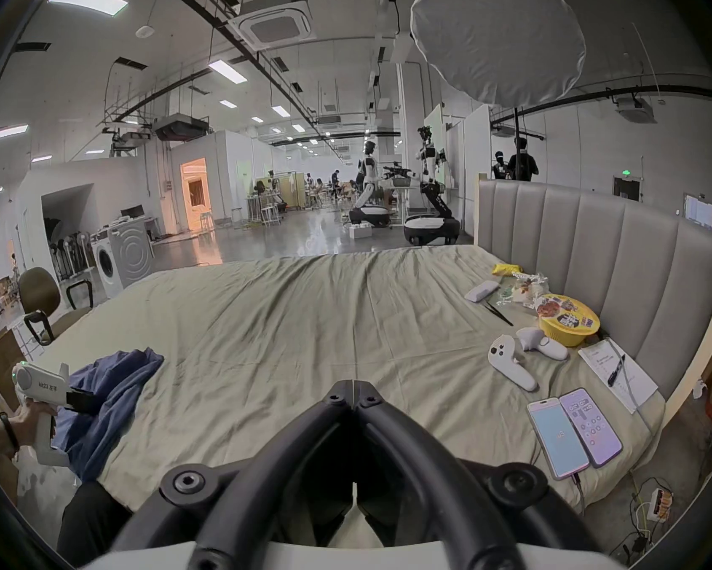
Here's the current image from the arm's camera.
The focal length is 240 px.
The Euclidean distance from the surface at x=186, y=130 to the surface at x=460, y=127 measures 22.9 feet.
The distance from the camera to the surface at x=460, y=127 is 9.4 feet.
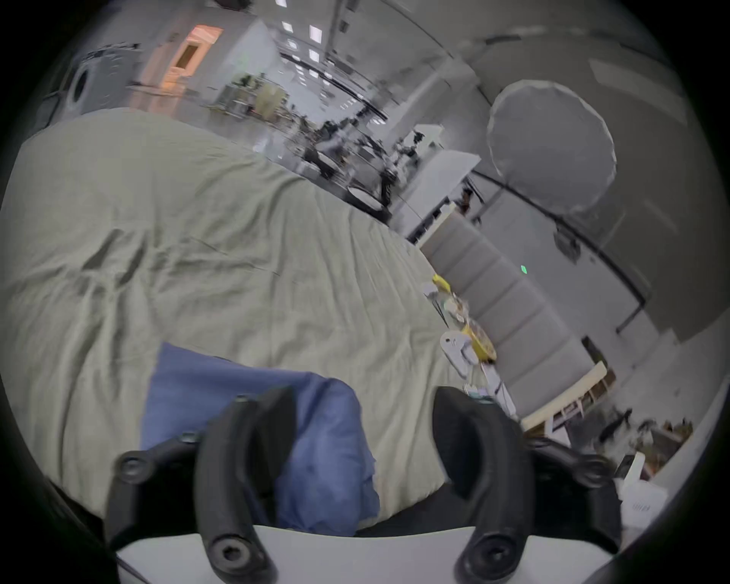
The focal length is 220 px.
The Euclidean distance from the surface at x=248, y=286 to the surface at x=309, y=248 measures 0.7 feet.
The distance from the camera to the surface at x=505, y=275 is 2.7 feet.
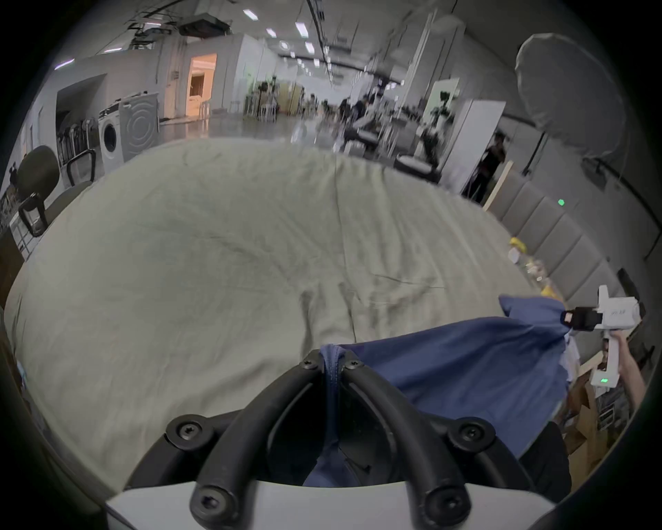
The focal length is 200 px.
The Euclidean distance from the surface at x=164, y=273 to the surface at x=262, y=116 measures 18.9 feet.
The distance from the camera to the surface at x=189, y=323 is 0.6 feet.
